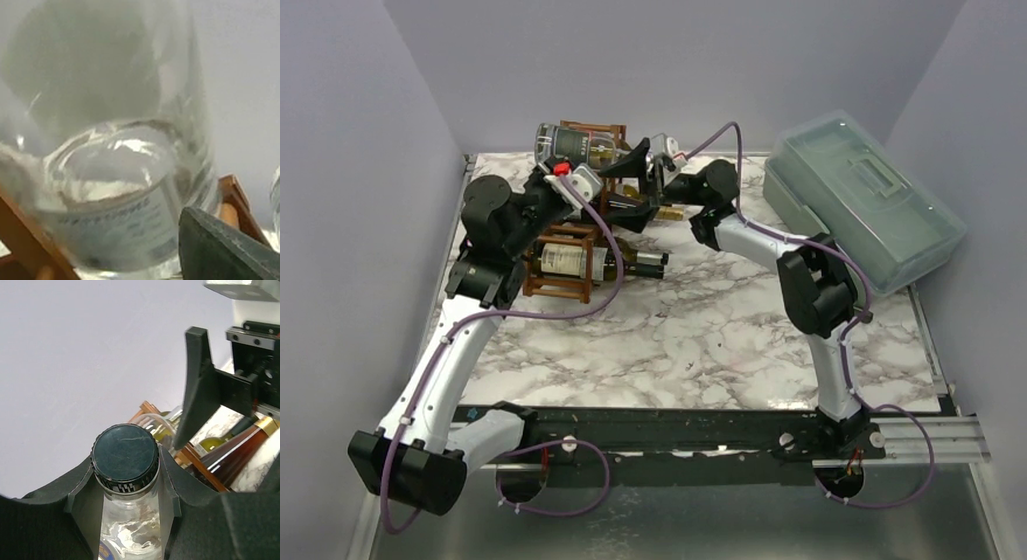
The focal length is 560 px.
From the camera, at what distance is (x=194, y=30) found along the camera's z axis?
59.1 cm

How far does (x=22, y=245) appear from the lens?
0.994 feet

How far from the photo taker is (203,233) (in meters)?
0.13

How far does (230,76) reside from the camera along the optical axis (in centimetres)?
62.6

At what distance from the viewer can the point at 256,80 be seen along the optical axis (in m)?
0.63

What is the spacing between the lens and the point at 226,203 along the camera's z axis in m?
0.28

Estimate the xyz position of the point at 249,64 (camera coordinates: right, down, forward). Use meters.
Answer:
(0.112, -0.079, 0.621)

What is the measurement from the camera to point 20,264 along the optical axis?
320 mm

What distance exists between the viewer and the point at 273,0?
0.59 metres

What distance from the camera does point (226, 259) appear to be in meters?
0.11
